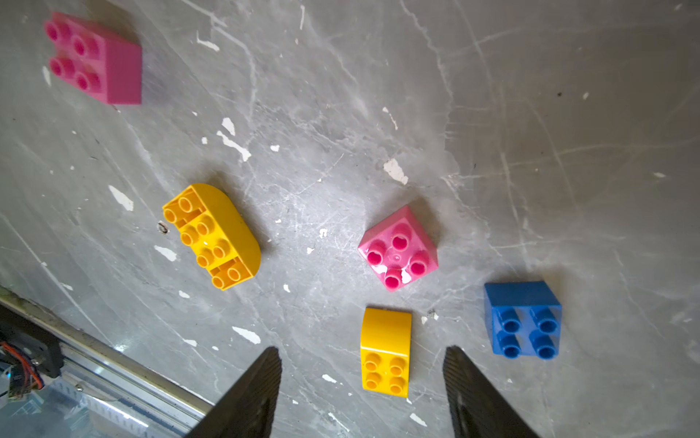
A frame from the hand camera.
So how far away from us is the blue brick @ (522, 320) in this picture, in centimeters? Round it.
13 cm
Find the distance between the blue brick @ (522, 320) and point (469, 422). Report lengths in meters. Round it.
0.08 m
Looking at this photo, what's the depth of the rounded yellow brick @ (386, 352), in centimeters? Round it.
16 cm
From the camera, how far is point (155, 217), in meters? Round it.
0.19 m
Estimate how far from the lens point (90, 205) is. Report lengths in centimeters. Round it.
20 cm
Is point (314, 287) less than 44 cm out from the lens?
yes
